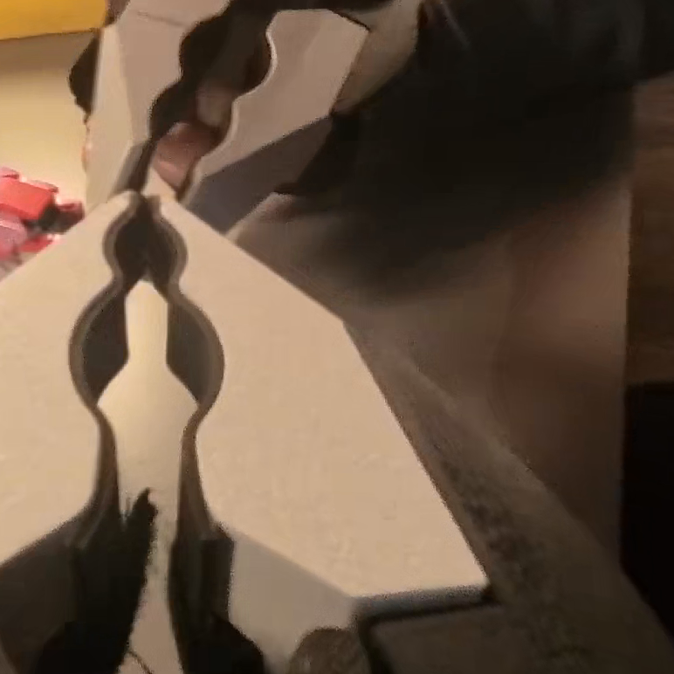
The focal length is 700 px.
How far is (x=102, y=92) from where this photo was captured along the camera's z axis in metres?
0.158

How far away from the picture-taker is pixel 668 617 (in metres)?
0.279

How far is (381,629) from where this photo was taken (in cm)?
6.8

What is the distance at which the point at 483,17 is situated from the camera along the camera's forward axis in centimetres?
29.2

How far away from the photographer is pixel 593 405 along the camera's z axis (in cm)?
22.7
